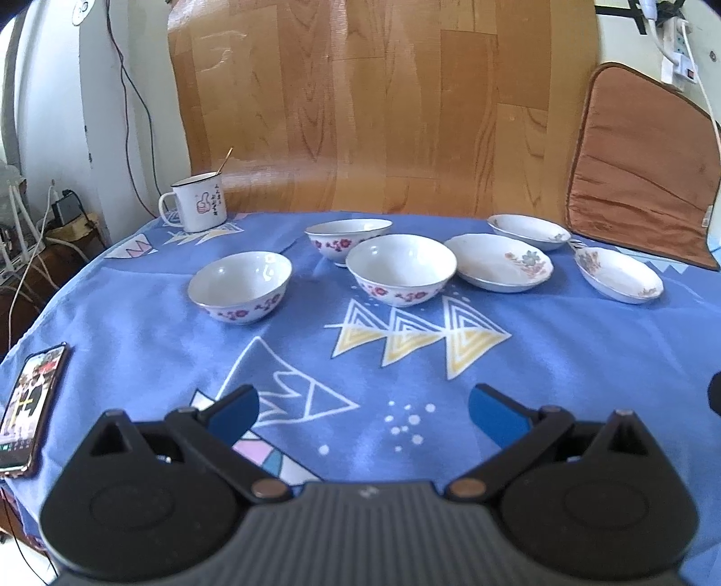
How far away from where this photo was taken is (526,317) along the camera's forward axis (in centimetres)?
27.7

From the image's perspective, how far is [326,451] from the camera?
18.2 cm

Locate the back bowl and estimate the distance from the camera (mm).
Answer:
(347, 239), 320 mm

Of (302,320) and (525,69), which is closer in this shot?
(302,320)

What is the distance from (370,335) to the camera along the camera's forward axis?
0.27 m

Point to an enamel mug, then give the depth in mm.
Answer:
(198, 203), 485 mm

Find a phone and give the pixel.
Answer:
(29, 406)

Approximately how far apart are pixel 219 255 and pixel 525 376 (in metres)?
0.38

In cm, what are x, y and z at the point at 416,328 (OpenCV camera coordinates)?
(3.8, 1.7, 27.4)

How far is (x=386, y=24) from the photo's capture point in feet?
1.31

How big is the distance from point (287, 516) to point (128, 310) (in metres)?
0.36

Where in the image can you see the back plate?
(528, 231)

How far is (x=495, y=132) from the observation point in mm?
479

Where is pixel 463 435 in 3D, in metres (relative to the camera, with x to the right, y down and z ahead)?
(0.056, 0.076, 0.185)

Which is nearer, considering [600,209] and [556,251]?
[556,251]

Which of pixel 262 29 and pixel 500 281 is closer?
pixel 500 281

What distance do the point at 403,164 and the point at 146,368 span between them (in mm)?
498

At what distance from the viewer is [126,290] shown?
0.34m

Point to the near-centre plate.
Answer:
(499, 263)

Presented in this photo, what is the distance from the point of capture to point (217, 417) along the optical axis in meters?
0.10

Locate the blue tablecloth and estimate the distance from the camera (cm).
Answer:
[135,316], 29.5 cm

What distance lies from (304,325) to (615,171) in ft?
1.89

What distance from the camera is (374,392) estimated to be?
0.713ft
